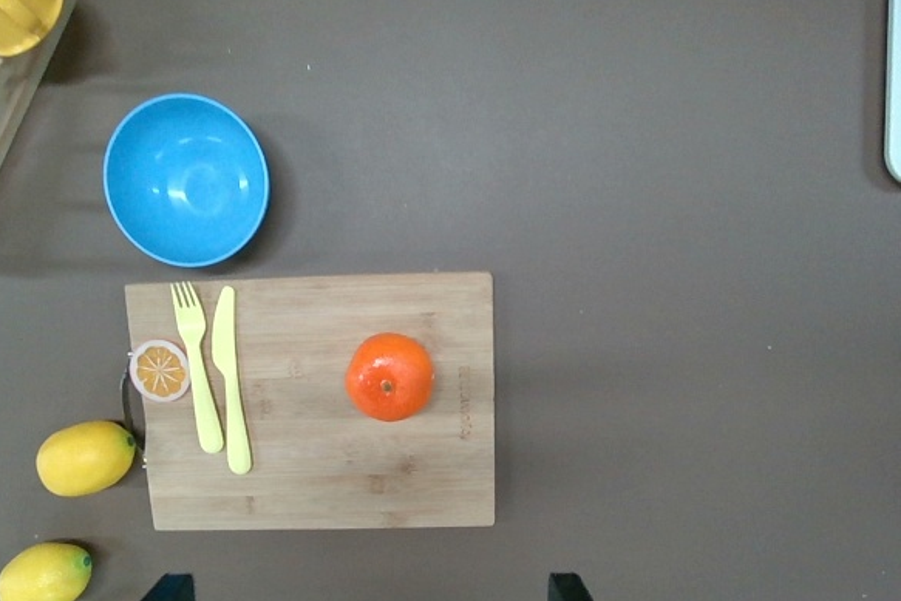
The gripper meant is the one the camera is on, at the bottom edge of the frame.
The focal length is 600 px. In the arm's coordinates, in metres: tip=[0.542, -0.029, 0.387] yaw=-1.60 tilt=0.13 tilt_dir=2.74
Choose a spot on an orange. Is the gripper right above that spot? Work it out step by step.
Orange: pixel (391, 370)
Where the gripper would land: (418, 350)
Error right in the picture ≈ -0.021 m
Error up in the picture ≈ -0.012 m
Picture right, in the arm's axes = (cos(yaw), sin(yaw)) = (cos(-1.60), sin(-1.60)) = (-0.029, -1.000)
Picture up, in the arm's axes = (-sin(yaw), cos(yaw)) = (1.000, -0.029)
Move = error right × picture right + error up × picture up = -0.021 × (-0.029, -1.000) + (-0.012) × (1.000, -0.029) = (-0.011, 0.021) m
Target = tip + move = (0.542, -0.029) + (-0.011, 0.021) = (0.531, -0.008) m
Length of the move = √((-0.011)² + 0.021²) = 0.024 m
Lined up (within 0.02 m)? 0.024 ≥ 0.02, so no
